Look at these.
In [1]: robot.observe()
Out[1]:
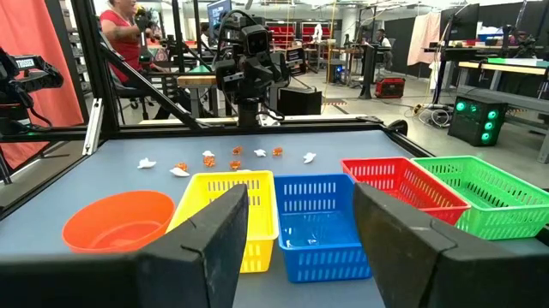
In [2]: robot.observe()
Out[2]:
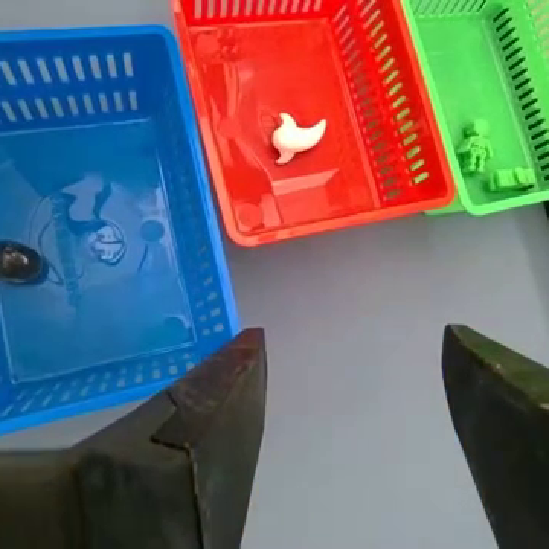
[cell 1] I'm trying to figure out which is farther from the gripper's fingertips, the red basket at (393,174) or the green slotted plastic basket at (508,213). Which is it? The red basket.
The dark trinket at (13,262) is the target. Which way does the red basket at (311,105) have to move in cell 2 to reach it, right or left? Left.
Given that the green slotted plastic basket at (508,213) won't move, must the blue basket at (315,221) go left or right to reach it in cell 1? Right.
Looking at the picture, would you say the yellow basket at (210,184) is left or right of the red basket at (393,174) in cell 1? Left.
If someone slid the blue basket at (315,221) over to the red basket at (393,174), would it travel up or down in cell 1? Up.
